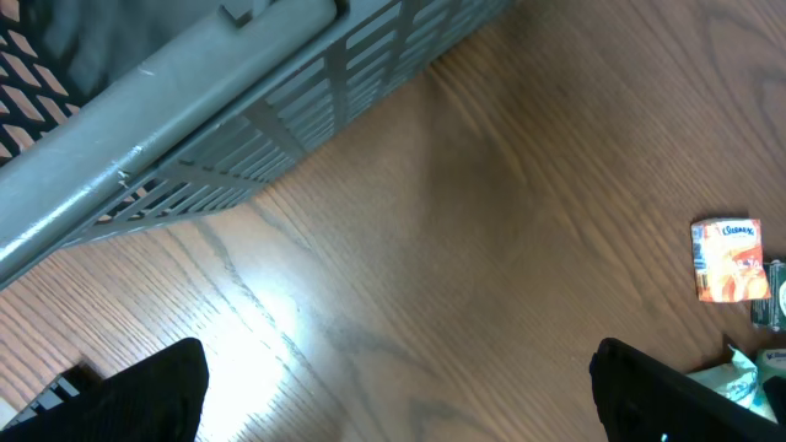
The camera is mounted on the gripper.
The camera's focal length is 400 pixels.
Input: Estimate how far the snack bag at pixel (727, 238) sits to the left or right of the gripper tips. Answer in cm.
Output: right: 29.7 cm
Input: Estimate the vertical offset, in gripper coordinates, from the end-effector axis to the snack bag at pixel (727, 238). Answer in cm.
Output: down: 9.7 cm
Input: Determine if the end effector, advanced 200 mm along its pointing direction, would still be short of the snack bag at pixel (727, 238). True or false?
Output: true
